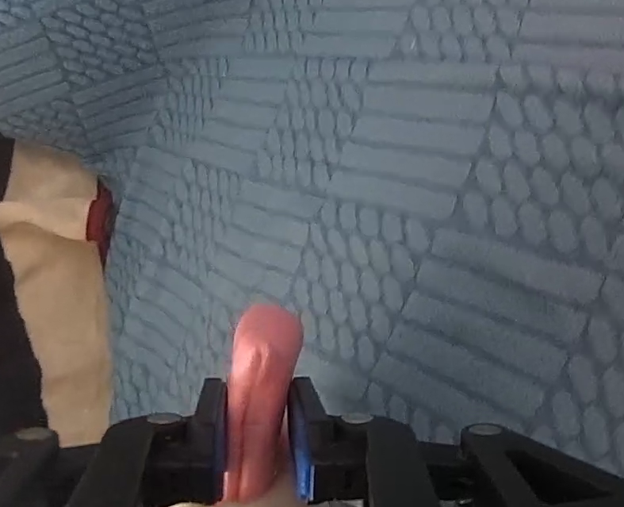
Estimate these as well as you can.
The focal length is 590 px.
Input: So how far is pixel (455, 286) from pixel (456, 111) in cm?
Output: 6.5 centimeters
Input: Compare pixel (184, 240) with pixel (432, 401): which one is closer to the camera?
Output: Pixel (432, 401)
Input: Pixel (570, 494) to pixel (141, 101), how far in cm?
Output: 35.5 centimeters
Input: what is distance between pixel (529, 75) and pixel (184, 240)
Measure in cm.
Output: 21.3 centimeters
Input: Estimate the distance between the camera and pixel (141, 101). Measure in cm.
Output: 36.7 centimeters
Input: Which one is deeper in the image, pixel (455, 286) or pixel (570, 494)?
Output: Pixel (455, 286)
Input: Need depth of pixel (529, 75) from the camera. Measure in cm.
Output: 18.6 centimeters
